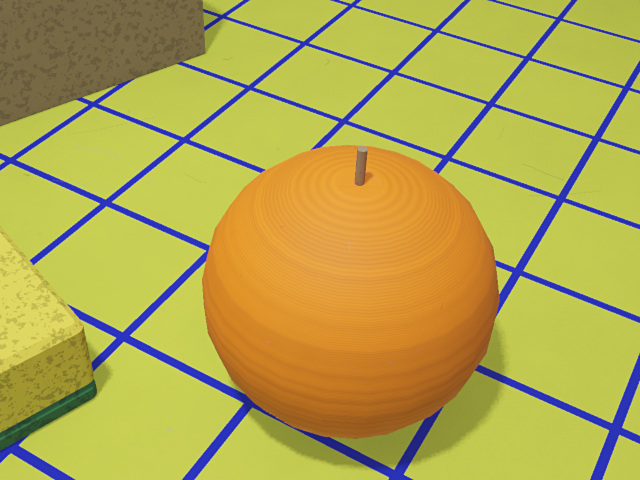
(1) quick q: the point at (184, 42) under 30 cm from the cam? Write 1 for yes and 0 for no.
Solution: 0
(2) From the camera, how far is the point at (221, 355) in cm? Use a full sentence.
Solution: In this image, the depth of the point at (221, 355) is roughly 21.9 cm.
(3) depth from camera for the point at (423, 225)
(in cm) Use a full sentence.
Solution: The estimated depth of the point at (423, 225) from the camera is 20.3 cm.
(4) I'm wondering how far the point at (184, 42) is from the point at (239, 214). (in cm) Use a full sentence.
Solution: The estimated distance from the point at (184, 42) to the point at (239, 214) is 19.2 cm.
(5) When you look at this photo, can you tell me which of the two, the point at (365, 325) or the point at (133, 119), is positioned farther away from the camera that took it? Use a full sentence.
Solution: Of the point at (365, 325) and the point at (133, 119), the one with the larger depth is the point at (133, 119).
